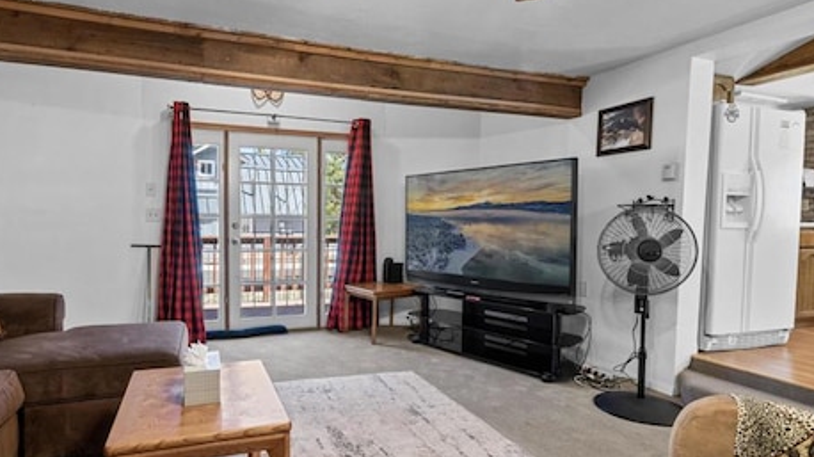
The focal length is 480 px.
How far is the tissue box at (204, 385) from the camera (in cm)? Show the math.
Edge pixels: (205, 364), (204, 405)
True size ≈ 14.7 cm
Apparent size = √((205 − 204)² + (405 − 364)²) = 41 px
Depth = focal length × true size ÷ apparent size = 480 × 14.7 ÷ 41 = 172.1 cm
